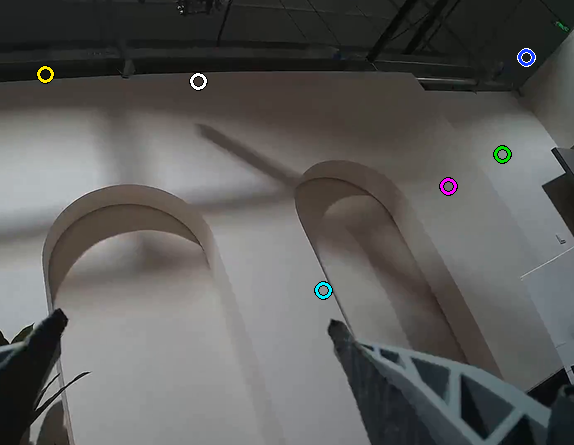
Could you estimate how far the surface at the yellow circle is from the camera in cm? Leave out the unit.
205

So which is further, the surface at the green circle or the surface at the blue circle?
surface at the blue circle

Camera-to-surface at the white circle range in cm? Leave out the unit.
245

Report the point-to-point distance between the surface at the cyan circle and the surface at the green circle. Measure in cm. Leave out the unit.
257

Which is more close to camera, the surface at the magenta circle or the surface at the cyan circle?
surface at the cyan circle

